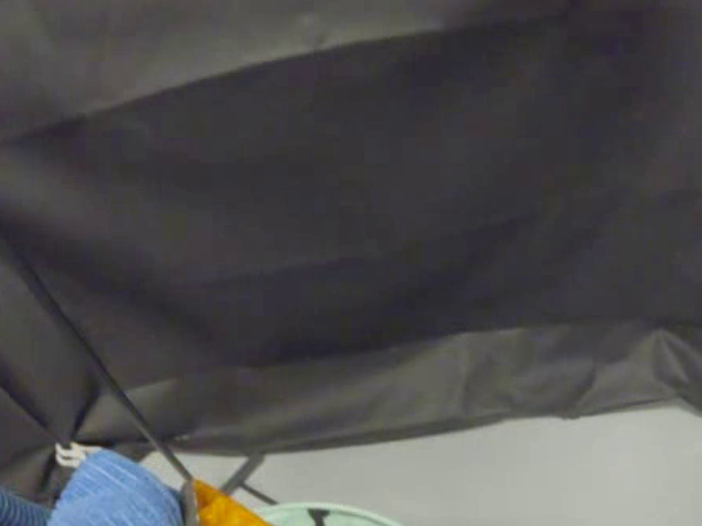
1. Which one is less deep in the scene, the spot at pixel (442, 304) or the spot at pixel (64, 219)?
The spot at pixel (64, 219).
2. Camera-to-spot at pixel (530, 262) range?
80 cm.
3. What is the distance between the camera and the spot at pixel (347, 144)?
64 cm.
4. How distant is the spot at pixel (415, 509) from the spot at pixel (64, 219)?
76 cm.
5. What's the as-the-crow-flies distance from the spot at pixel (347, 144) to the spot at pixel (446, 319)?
40 cm.
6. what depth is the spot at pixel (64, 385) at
87 cm.
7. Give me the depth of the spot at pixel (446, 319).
88 cm.
